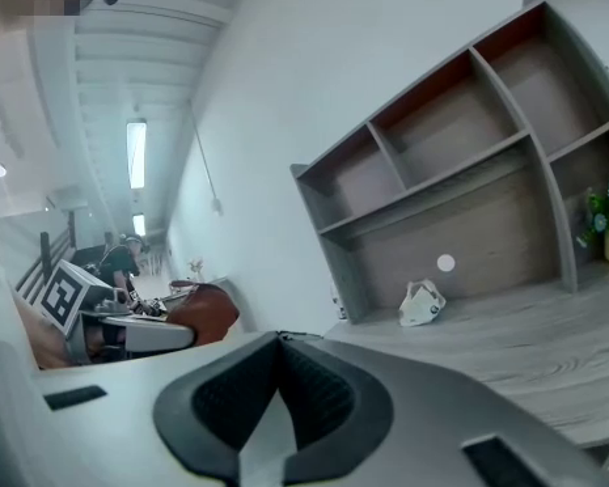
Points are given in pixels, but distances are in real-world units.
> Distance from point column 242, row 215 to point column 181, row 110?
1.64 metres
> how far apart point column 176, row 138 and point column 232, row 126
1.52 metres
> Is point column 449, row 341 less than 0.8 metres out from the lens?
Yep
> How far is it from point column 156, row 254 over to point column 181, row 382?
4.80 metres
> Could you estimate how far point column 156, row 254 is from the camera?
3.63 metres
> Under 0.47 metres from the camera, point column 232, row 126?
Nope
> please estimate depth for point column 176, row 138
2.00 metres
